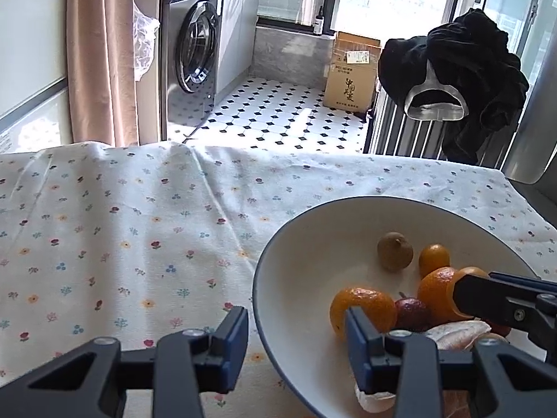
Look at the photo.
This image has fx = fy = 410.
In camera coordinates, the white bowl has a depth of 10.8 inches.
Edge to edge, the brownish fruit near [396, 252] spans 1.0 inches.
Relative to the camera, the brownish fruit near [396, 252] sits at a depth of 11.2 inches.
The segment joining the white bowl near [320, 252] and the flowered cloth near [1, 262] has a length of 9.4 inches.
